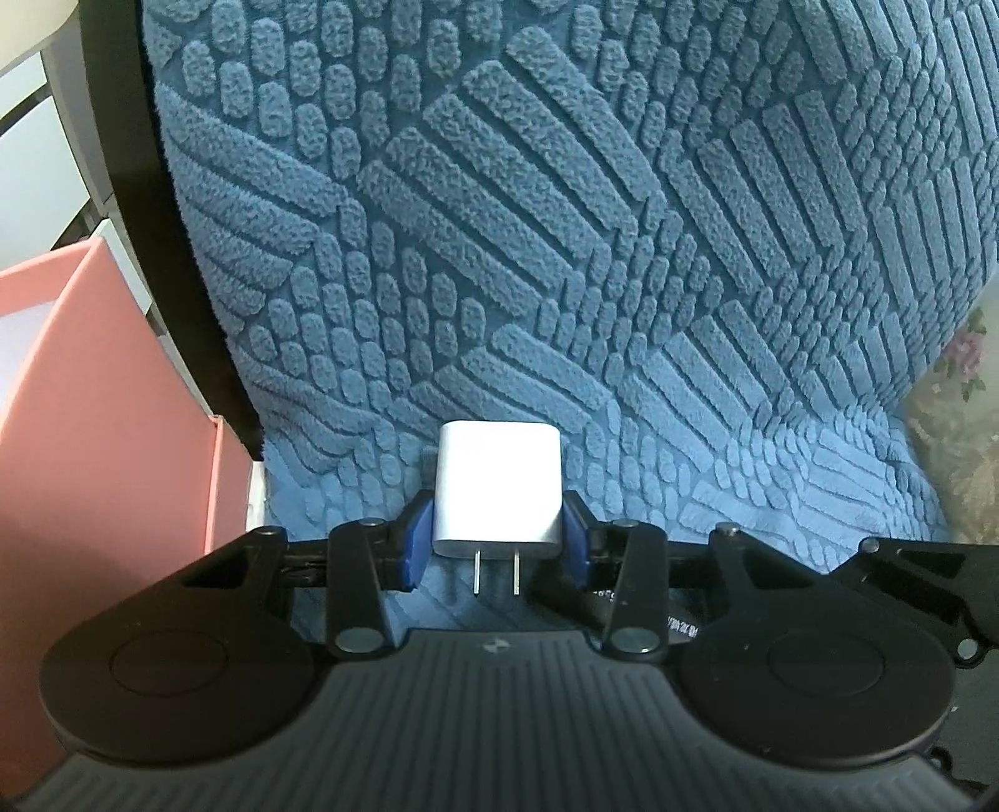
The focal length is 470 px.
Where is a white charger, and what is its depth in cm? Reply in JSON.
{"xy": [497, 500], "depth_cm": 13.6}
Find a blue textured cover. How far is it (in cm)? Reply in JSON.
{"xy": [692, 235], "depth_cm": 13.3}
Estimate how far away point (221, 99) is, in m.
0.076
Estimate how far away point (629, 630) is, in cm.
6.3
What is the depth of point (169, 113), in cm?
7.6
